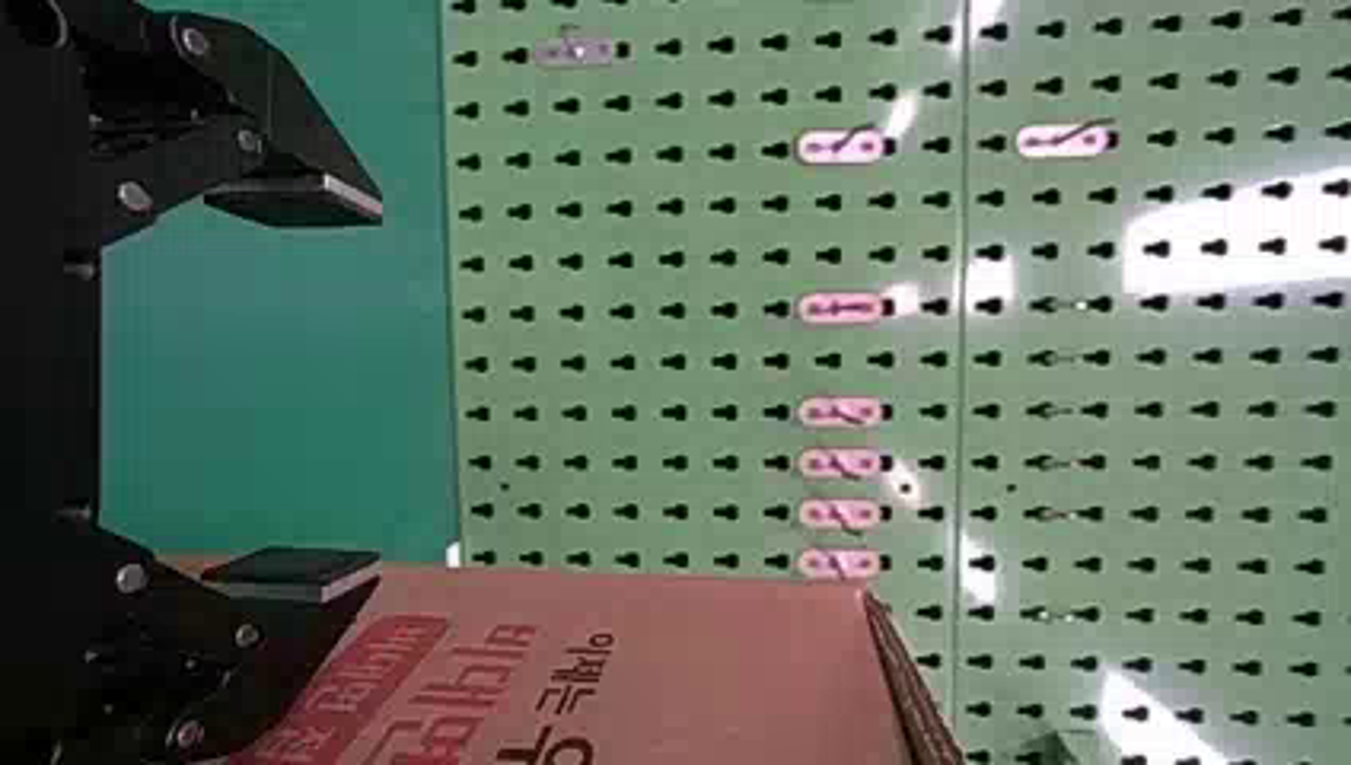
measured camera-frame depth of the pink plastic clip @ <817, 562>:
0.704 m
